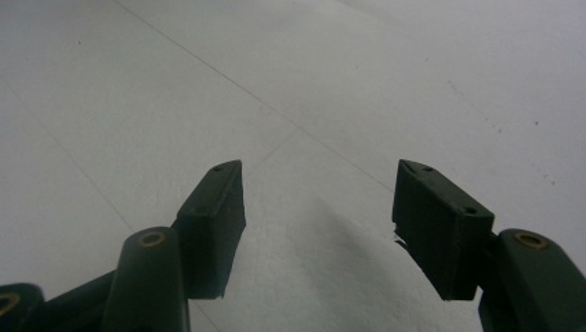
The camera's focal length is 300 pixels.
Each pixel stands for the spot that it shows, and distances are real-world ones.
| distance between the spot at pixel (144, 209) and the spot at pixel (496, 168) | 17.5 centimeters |
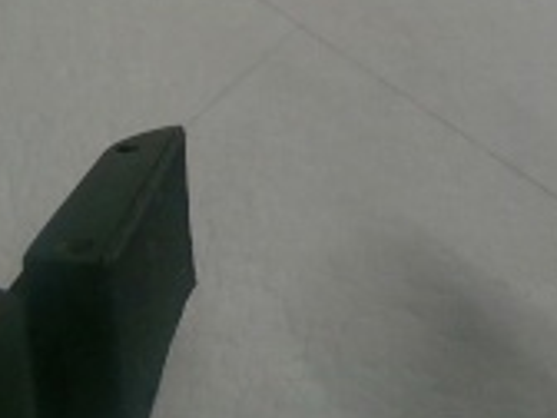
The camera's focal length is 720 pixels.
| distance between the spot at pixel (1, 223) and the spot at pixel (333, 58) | 7.6 centimeters |
